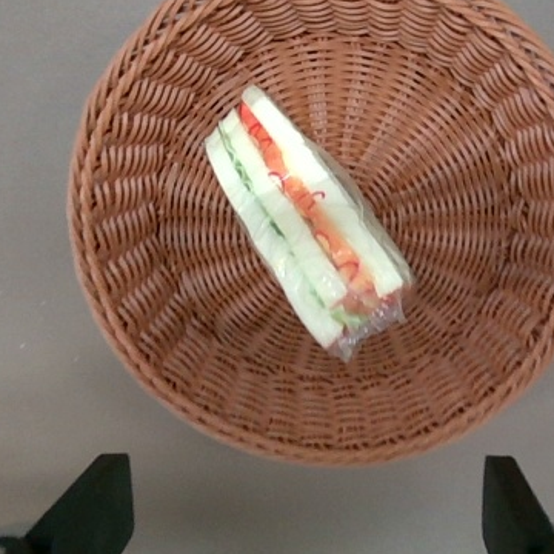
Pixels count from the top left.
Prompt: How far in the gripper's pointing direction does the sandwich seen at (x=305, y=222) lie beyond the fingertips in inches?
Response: 5 inches

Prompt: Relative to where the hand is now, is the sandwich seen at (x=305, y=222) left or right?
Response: Left

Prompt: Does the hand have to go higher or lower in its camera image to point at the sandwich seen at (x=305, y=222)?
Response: Up

